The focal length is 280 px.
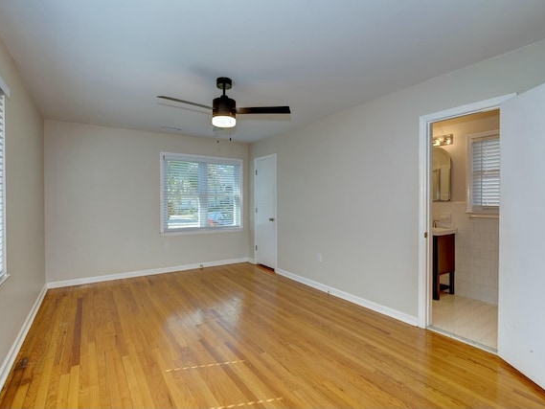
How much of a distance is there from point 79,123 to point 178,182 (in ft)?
5.61

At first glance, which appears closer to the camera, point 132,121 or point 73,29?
point 73,29

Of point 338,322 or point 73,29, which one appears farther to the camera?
point 338,322

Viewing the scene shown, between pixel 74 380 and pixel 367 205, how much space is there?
3207 millimetres

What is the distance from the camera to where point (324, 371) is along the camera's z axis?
83.8 inches

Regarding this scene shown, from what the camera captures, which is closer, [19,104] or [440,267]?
[19,104]

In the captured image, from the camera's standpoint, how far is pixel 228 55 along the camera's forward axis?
2.28 m

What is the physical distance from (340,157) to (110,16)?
2858 millimetres

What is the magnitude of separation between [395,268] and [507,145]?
1.53 m

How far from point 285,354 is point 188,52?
102 inches

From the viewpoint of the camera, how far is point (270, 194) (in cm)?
515

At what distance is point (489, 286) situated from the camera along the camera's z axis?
358 centimetres

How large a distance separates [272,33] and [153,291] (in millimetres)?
3467

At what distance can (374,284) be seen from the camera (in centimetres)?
333

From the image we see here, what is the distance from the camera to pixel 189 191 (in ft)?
16.7

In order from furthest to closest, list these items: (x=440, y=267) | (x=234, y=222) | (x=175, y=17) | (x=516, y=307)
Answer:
1. (x=234, y=222)
2. (x=440, y=267)
3. (x=516, y=307)
4. (x=175, y=17)

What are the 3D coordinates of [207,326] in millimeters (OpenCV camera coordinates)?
(-670, 1240, 2827)

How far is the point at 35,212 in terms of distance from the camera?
3.22 m

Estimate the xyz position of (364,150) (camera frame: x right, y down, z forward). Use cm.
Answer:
(111, -65, 346)

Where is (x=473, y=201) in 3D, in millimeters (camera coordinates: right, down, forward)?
(2584, -38, 3754)

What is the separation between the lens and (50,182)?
3.90m

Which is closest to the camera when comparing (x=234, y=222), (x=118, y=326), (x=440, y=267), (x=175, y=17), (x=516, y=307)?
(x=175, y=17)

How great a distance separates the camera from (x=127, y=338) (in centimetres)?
253
